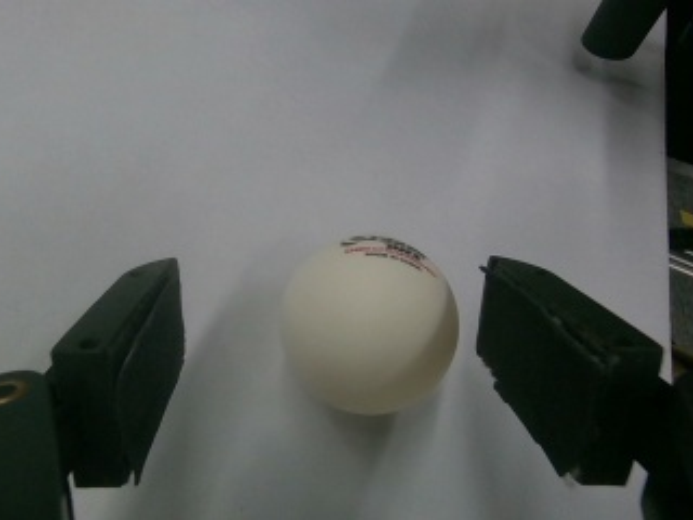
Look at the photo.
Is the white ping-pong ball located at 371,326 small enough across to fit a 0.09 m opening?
Yep
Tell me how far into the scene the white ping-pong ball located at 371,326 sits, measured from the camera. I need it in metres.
0.096 m
